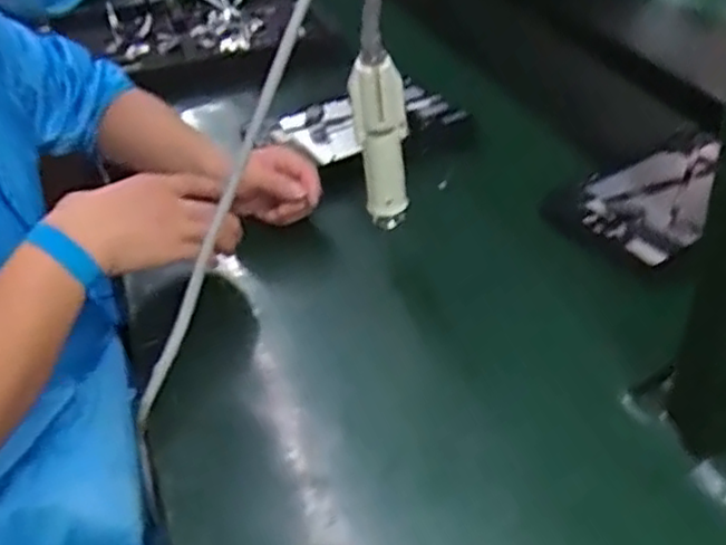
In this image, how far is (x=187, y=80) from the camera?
3.647 feet

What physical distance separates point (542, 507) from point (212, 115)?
730mm

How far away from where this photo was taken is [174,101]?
1.111 meters

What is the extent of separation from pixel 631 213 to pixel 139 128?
0.623m

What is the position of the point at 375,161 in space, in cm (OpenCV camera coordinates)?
(1.1, -9.7, 68.0)

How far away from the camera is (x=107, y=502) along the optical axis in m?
0.777

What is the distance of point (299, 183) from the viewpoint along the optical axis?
0.786 m

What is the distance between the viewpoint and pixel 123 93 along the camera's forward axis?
97.7cm

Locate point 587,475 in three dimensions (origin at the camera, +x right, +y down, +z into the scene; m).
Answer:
(0.164, 0.148, 0.571)

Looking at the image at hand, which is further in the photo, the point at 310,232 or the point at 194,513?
the point at 310,232

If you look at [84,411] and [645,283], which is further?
[84,411]

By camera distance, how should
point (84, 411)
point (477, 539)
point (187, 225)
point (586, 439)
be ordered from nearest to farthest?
point (477, 539)
point (586, 439)
point (187, 225)
point (84, 411)

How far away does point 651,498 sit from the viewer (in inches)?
21.15

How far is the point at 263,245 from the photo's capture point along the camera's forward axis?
2.676ft

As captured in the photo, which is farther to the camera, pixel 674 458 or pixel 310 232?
pixel 310 232

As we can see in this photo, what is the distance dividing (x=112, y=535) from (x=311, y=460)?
309 mm

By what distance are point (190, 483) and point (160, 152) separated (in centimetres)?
59.2

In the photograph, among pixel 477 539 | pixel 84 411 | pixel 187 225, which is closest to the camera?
pixel 477 539

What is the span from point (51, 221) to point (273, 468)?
250mm

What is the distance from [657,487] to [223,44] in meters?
1.010

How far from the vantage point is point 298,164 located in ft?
2.614

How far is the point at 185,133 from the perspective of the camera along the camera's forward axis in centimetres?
106.1

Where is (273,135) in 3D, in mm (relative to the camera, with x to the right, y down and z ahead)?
(-107, -164, 942)
